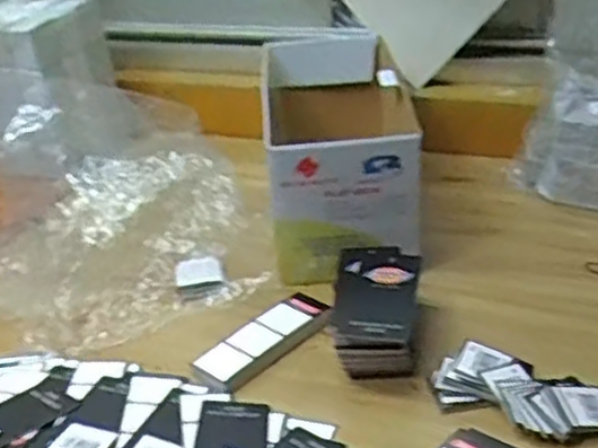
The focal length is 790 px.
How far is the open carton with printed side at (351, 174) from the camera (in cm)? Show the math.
Edge pixels: (306, 38), (332, 282)
Actual span ≈ 24.3 cm
Apparent span = √((332 − 306)² + (282 − 38)²) = 245 px
Depth = focal length × actual span / apparent span = 790 × 24.3 / 245 = 78.4 cm
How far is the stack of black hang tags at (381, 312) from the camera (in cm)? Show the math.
Edge pixels: (377, 246), (369, 378)
Actual span ≈ 10.2 cm
Apparent span = √((377 − 369)² + (378 − 246)²) = 132 px
Depth = focal length × actual span / apparent span = 790 × 10.2 / 132 = 61.0 cm
